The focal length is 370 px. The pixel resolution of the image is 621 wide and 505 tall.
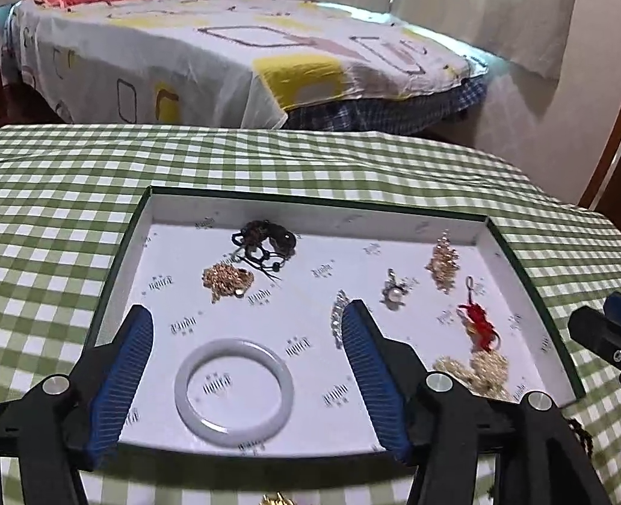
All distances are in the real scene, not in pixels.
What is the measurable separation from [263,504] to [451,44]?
1872 mm

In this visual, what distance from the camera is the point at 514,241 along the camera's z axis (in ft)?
1.315

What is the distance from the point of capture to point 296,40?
729 mm

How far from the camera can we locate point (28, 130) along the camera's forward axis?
42.4cm

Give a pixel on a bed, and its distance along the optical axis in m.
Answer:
(244,56), 0.534 m

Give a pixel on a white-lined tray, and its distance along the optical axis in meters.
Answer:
(135, 249), 0.255 meters

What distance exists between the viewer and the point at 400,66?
0.955 m

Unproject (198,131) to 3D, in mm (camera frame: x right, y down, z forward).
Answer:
(-160, -176, 498)

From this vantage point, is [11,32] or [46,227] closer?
[46,227]

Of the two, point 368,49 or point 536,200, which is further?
point 368,49

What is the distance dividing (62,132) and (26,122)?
1.466 meters

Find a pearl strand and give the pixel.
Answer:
(478, 369)

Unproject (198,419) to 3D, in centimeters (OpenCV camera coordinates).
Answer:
(-5.8, 9.5, 18.4)

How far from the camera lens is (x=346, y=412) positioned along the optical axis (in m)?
0.213

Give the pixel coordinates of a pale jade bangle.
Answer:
[234,392]

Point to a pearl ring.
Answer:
[394, 291]

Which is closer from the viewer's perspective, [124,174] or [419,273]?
[419,273]

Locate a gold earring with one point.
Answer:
(443, 264)

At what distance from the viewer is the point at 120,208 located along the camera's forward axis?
30.8 centimetres

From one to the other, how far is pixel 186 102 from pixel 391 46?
0.794m

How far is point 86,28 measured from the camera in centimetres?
77.5

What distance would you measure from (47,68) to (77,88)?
1.200 ft

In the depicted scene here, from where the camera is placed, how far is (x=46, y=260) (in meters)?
0.242
